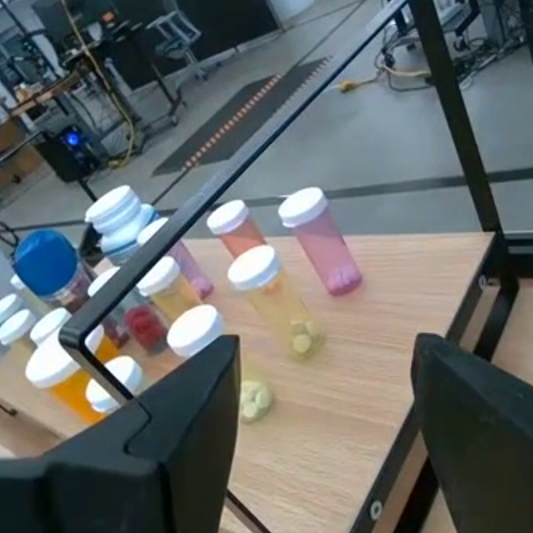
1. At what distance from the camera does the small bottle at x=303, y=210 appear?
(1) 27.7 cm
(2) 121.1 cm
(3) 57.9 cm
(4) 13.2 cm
1
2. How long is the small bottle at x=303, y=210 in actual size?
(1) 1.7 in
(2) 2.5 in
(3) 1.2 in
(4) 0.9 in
2
